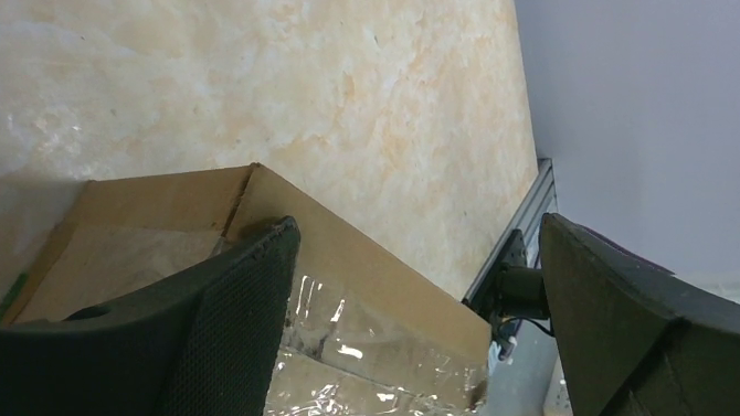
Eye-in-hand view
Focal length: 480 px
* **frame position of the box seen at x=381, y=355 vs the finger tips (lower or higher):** lower
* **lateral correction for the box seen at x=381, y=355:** left
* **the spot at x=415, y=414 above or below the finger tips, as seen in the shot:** below
